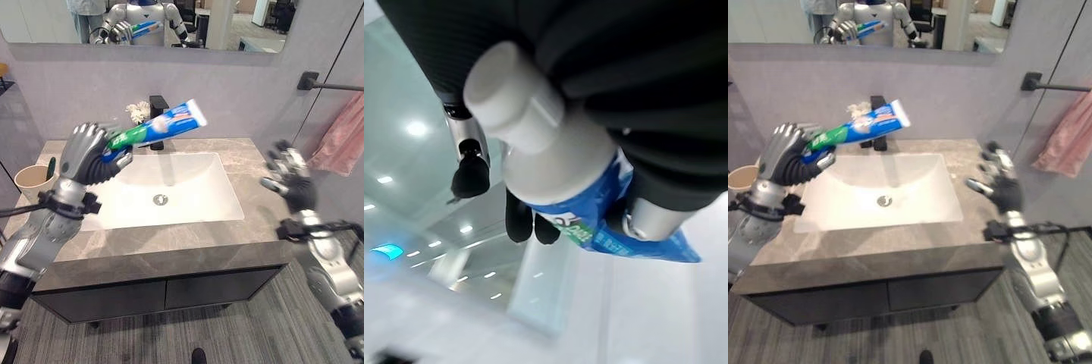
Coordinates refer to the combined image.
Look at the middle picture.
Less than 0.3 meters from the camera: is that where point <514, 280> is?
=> No.
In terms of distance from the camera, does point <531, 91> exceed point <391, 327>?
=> No.
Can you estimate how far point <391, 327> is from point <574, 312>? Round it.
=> 0.46 meters.
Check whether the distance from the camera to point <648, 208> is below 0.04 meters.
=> No.
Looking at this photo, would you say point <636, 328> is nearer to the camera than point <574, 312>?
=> No.
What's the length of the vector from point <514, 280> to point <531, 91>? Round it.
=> 0.57 meters.
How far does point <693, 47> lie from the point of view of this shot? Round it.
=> 0.04 meters.
